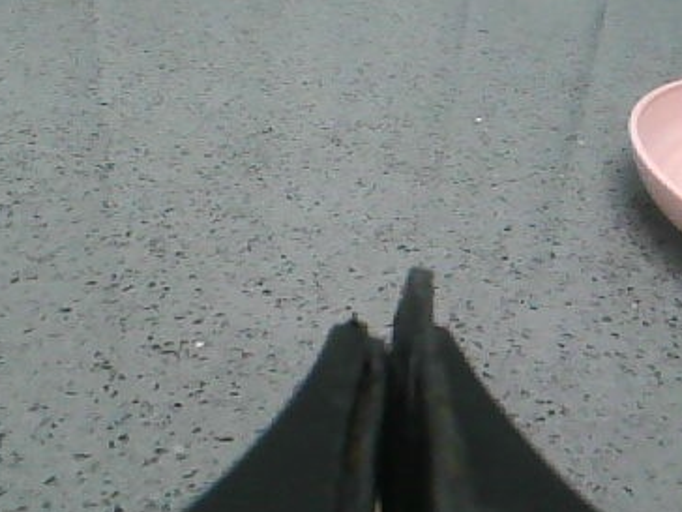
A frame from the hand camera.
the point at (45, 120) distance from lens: 360 millimeters
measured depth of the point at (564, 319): 267 millimeters
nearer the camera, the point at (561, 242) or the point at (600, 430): the point at (600, 430)
